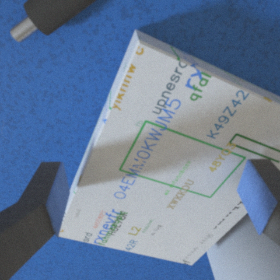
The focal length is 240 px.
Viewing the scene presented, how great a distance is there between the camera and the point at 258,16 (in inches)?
3.68

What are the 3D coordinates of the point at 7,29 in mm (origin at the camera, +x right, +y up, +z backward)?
(-51, 42, -89)

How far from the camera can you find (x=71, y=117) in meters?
0.112

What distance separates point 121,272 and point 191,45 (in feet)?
0.591

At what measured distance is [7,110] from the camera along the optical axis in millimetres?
108

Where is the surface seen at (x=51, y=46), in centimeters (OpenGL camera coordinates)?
(-3.6, 3.7, -9.4)

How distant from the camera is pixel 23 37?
84 millimetres

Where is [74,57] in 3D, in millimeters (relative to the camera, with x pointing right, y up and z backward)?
(-27, 34, -97)

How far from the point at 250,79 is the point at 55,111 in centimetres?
9.0

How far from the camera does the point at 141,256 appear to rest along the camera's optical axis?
18.3 centimetres

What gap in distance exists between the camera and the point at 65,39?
9.3 cm

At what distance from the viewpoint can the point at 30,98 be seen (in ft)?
0.346

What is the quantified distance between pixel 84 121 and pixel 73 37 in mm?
38

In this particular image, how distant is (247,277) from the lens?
13.7cm

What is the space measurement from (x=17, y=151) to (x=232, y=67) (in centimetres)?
11.1

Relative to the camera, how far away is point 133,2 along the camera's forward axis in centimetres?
8.7
